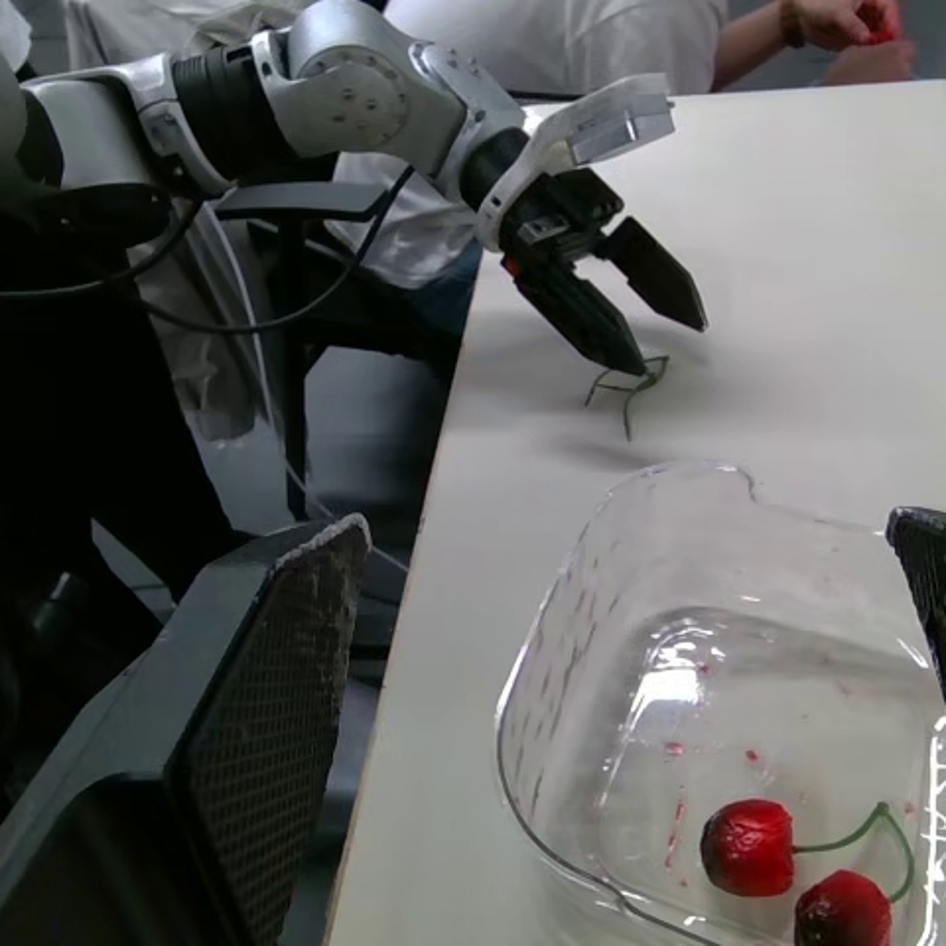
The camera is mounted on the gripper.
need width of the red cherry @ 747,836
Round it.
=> Close to 0.03 m.
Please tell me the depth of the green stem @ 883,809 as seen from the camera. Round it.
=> 0.26 m, roughly.
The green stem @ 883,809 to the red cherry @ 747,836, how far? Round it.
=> roughly 0.06 m
